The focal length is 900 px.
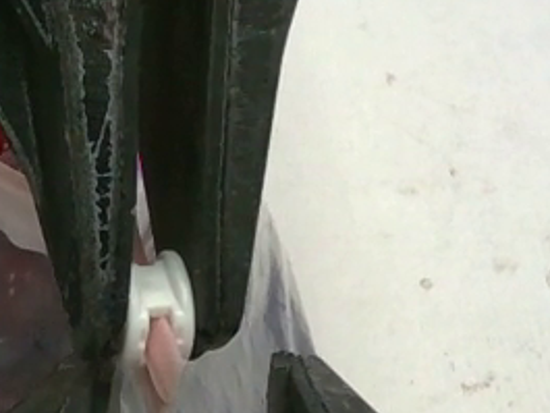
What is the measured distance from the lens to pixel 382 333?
0.48 metres

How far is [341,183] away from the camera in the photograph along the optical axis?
1.708 feet

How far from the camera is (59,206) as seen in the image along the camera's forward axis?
0.12 m

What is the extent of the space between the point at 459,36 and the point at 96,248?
515 mm

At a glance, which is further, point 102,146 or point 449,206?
point 449,206

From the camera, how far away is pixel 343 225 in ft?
1.67

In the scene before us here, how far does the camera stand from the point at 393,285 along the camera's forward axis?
1.625 ft

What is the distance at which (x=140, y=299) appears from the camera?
0.377 ft

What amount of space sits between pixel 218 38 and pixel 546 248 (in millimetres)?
454

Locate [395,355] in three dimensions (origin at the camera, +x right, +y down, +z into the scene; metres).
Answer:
(0.062, 0.079, 0.475)

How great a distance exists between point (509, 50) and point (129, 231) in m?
0.52

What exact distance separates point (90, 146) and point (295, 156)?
1.373 ft

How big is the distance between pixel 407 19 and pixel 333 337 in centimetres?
22.8

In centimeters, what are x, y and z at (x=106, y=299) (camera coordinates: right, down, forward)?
(-2.1, 1.2, 11.2)

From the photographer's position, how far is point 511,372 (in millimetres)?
485

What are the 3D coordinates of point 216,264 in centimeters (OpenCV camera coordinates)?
(-0.8, 0.8, 11.5)

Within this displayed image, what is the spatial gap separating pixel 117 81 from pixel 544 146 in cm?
49.6

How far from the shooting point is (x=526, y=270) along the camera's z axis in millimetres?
518

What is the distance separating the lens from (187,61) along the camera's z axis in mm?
111
